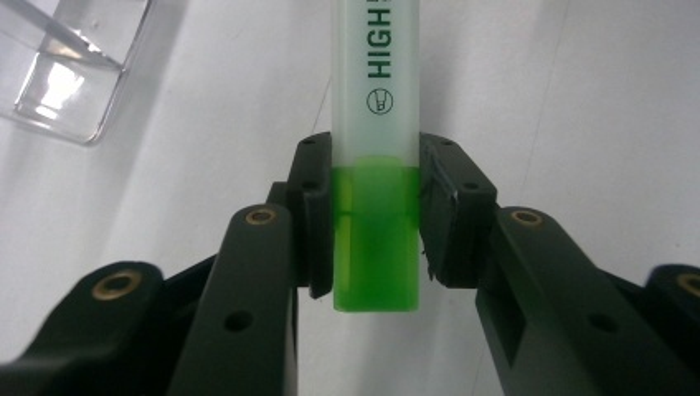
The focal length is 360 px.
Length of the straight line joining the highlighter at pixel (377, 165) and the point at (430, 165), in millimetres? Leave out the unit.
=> 14
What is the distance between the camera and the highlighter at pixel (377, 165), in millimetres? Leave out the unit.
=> 89
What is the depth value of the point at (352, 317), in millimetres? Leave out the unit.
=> 147
